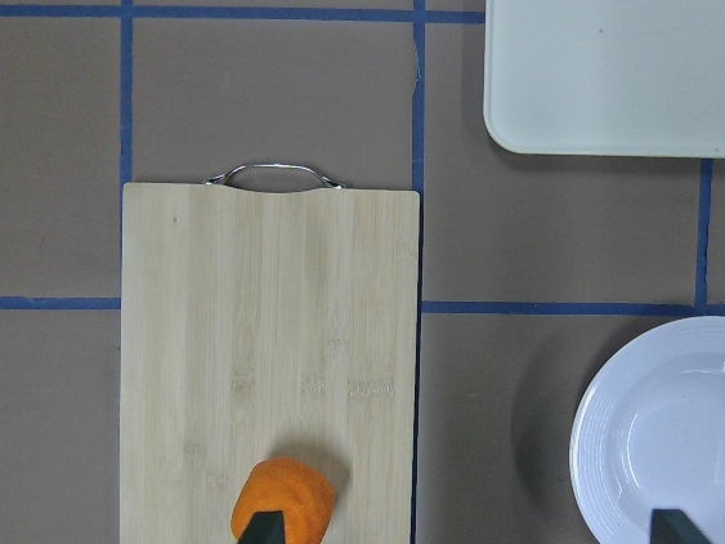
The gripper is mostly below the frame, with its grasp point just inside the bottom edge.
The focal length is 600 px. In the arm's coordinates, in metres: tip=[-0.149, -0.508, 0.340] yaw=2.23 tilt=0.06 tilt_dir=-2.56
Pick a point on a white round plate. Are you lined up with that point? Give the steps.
White round plate: at (699, 422)
Spot straight below the gripper: (429, 362)
Offset right in the picture ≈ 0.228 m
Offset up in the picture ≈ -0.053 m
Picture right, in the arm's axes = (cos(yaw), sin(yaw)) = (cos(2.23), sin(2.23)) = (-0.612, 0.790)
Picture up, in the arm's axes = (-sin(yaw), cos(yaw)) = (-0.790, -0.612)
Move = offset right × picture right + offset up × picture up = 0.228 × (-0.612, 0.790) + (-0.053) × (-0.790, -0.612) = (-0.098, 0.213) m
Goal = tip + move = (-0.149, -0.508) + (-0.098, 0.213) = (-0.247, -0.295) m
Distance to move = √((-0.098)² + 0.213²) = 0.234 m
Lined up (within 0.02 m)? 0.234 ≥ 0.02, so no
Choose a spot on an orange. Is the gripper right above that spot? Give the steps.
Orange: at (281, 484)
Spot straight below the gripper: (429, 362)
Offset right in the picture ≈ -0.114 m
Offset up in the picture ≈ -0.082 m
Picture right, in the arm's axes = (cos(yaw), sin(yaw)) = (cos(2.23), sin(2.23)) = (-0.612, 0.790)
Picture up, in the arm's axes = (-sin(yaw), cos(yaw)) = (-0.790, -0.612)
Move = offset right × picture right + offset up × picture up = -0.114 × (-0.612, 0.790) + (-0.082) × (-0.790, -0.612) = (0.135, -0.040) m
Goal = tip + move = (-0.149, -0.508) + (0.135, -0.040) = (-0.014, -0.548) m
Distance to move = √(0.135² + (-0.040)²) = 0.141 m
Lined up (within 0.02 m)? 0.141 ≥ 0.02, so no
